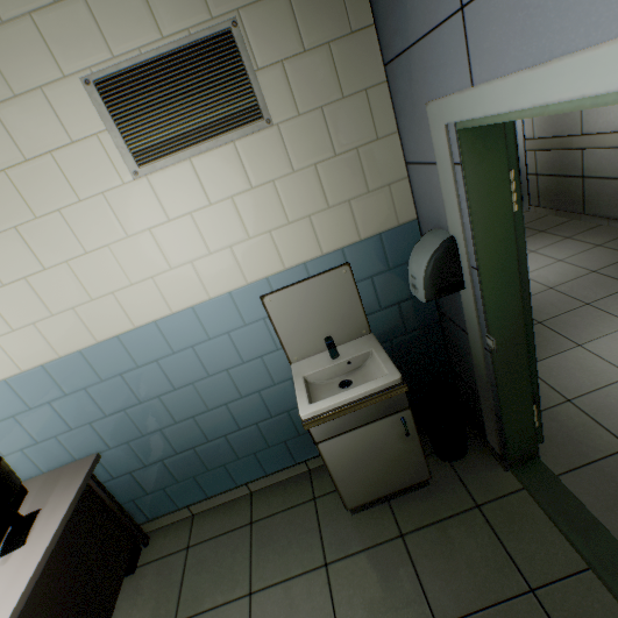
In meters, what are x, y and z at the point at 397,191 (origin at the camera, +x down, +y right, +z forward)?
(-0.69, 0.53, 2.25)

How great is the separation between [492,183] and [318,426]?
149cm

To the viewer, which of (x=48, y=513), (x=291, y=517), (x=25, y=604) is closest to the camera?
(x=25, y=604)

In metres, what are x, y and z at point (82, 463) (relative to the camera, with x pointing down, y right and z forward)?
(1.07, -1.56, 2.55)

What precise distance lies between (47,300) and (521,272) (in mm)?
2644

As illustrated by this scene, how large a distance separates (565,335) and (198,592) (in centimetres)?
354

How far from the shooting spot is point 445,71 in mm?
1471

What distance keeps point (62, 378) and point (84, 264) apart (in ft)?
2.59

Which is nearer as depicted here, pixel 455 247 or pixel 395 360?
pixel 455 247

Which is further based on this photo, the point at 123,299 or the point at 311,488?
the point at 311,488

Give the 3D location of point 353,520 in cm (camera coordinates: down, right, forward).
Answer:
(142, 30, 239)

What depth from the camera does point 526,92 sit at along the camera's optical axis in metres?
1.08

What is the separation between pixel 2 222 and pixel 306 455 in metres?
2.42

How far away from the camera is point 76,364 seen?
2.38m

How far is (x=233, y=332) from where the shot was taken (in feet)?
8.00

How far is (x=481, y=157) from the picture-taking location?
62.7 inches

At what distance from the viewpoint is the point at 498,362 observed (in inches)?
78.4

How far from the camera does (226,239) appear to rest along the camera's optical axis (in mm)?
2226

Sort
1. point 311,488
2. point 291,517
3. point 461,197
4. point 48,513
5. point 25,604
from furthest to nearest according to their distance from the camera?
point 311,488
point 291,517
point 48,513
point 25,604
point 461,197

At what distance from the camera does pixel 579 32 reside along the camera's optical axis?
880 mm

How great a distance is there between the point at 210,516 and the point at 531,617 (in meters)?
2.21

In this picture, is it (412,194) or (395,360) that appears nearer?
(412,194)

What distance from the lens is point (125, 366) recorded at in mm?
2426
